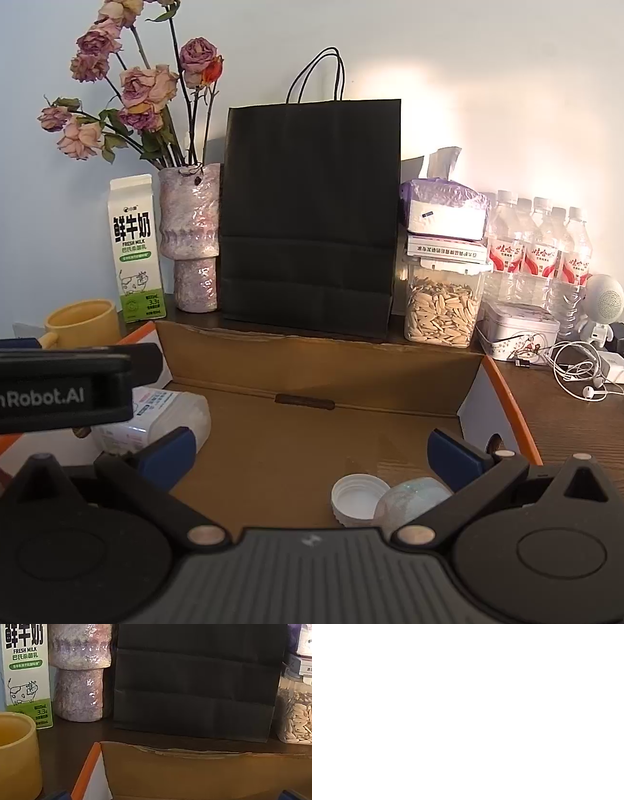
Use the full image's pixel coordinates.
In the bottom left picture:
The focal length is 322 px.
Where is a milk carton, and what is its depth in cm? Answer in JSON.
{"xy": [24, 652], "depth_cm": 42.4}
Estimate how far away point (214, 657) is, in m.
0.474
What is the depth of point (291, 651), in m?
0.455
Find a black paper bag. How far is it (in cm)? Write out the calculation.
Location: (198, 627)
Edges: (119, 624), (285, 641)
Size in the image = √((285 − 119)² + (641 − 624)²) = 167 px
Actual size ≈ 25.0 cm
Depth = focal length × actual size ÷ size in the image = 322 × 25.0 ÷ 167 = 48.2 cm
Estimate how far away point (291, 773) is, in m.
0.328
